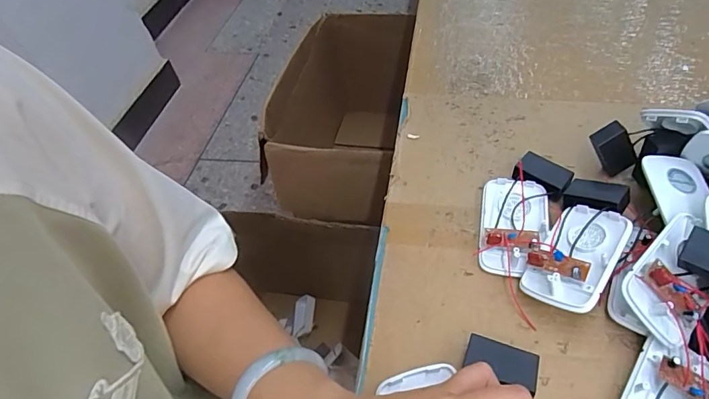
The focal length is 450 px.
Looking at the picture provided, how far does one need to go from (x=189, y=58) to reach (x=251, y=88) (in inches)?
13.99

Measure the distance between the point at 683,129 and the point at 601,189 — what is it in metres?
0.097

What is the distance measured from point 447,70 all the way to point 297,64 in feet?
2.562

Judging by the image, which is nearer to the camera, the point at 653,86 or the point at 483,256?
the point at 483,256

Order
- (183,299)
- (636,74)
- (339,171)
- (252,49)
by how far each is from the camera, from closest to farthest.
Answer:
(183,299) < (636,74) < (339,171) < (252,49)

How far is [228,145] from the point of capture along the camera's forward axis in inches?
64.01

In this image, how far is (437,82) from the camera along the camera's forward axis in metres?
0.518

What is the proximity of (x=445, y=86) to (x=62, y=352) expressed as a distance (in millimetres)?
420

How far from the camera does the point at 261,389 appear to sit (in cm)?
28.8

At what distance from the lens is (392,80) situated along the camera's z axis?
1.422 metres

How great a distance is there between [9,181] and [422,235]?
0.880 feet

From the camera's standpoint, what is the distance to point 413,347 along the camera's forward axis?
329 mm

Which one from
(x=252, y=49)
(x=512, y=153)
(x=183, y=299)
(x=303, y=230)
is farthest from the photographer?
(x=252, y=49)

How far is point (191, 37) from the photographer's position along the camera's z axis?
2.027 metres

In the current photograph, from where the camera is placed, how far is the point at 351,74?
1462 mm

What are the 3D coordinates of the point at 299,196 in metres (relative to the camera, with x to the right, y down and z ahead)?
(-0.124, -0.011, 1.102)

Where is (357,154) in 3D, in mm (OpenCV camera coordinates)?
(12, -101, 982)

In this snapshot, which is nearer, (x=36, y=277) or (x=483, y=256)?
(x=36, y=277)

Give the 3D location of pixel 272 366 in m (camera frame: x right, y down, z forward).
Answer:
(-0.048, 0.102, 0.299)

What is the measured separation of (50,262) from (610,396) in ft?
1.087

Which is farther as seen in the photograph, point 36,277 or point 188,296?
point 188,296

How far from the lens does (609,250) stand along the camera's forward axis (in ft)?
1.051

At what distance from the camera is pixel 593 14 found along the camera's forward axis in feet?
1.905
